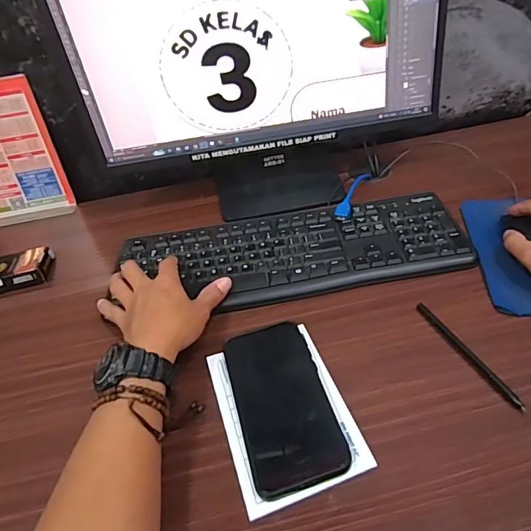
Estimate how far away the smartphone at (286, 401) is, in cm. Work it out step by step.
Opposite edges: (257, 330), (310, 487)
Physical size across the line of sight ≈ 15.0 cm
Size in pixels = √((310 - 257)² + (487 - 330)²) = 166 px
Focal length ≈ 450 px
Depth = focal length × physical size / size in pixels = 450 × 15.0 / 166 = 40.7 cm
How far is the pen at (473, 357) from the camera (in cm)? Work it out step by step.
Opposite edges: (417, 304), (524, 411)
Physical size across the line of sight ≈ 14.5 cm
Size in pixels = √((524 - 417)² + (411 - 304)²) = 151 px
Depth = focal length × physical size / size in pixels = 450 × 14.5 / 151 = 43.2 cm
